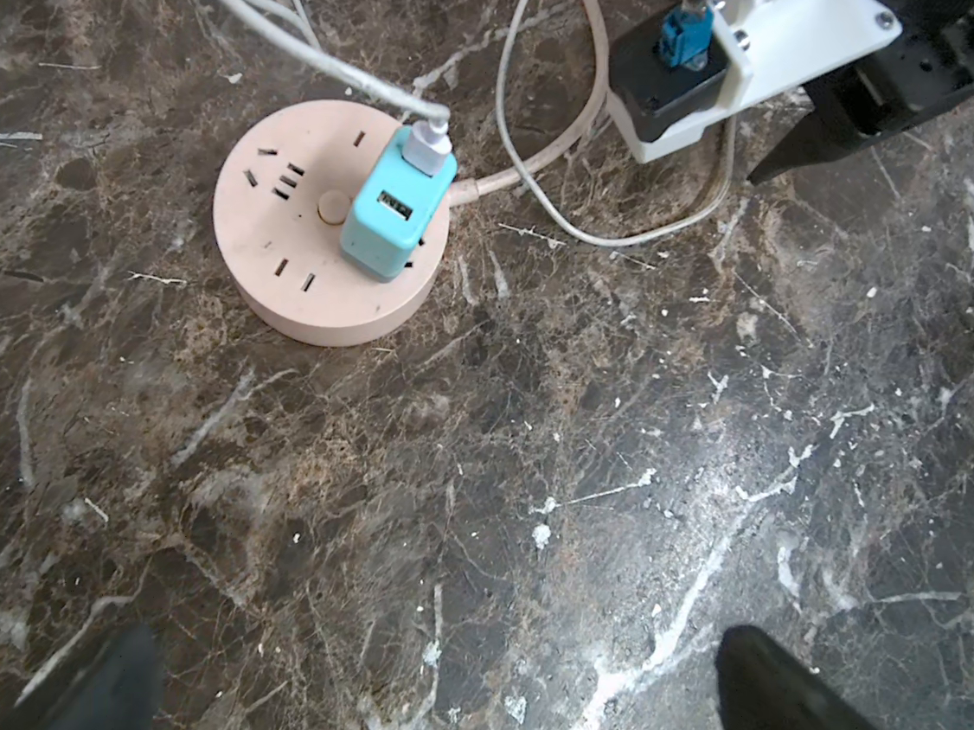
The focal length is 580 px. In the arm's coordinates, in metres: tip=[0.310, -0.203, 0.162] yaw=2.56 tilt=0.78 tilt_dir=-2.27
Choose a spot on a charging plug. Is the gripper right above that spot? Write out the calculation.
Charging plug: at (400, 197)
Going straight down, the gripper lands at: (389, 569)
Error right in the image ≈ -0.002 m
Error up in the image ≈ 0.118 m
Image right, in the arm's axes = (cos(yaw), sin(yaw)) = (cos(2.56), sin(2.56)) = (-0.836, 0.549)
Image up, in the arm's axes = (-sin(yaw), cos(yaw)) = (-0.549, -0.836)
Move = error right × image right + error up × image up = -0.002 × (-0.836, 0.549) + 0.118 × (-0.549, -0.836) = (-0.063, -0.100) m
Target = tip + move = (0.310, -0.203) + (-0.063, -0.100) = (0.247, -0.303) m
Distance to move = √((-0.063)² + (-0.100)²) = 0.118 m
Lined up (within 0.02 m)? 0.118 ≥ 0.02, so no
